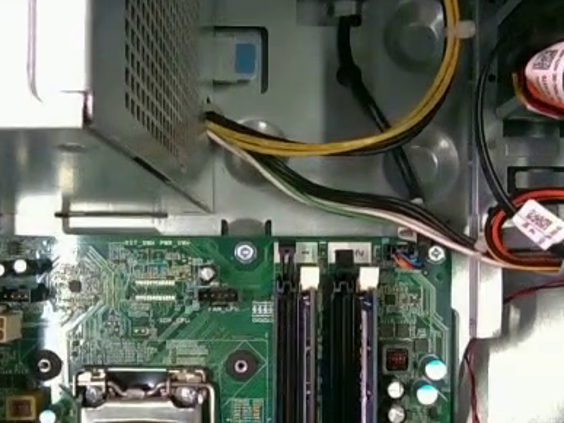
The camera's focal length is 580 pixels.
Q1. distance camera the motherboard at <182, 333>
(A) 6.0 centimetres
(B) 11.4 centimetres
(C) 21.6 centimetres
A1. C

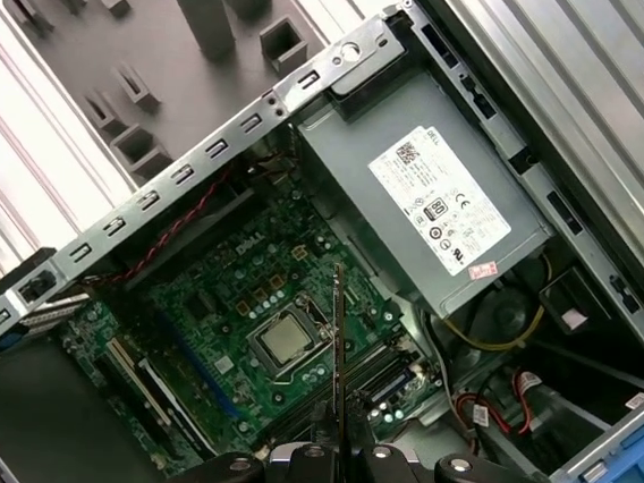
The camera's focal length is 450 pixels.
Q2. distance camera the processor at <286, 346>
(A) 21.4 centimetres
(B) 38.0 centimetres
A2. B

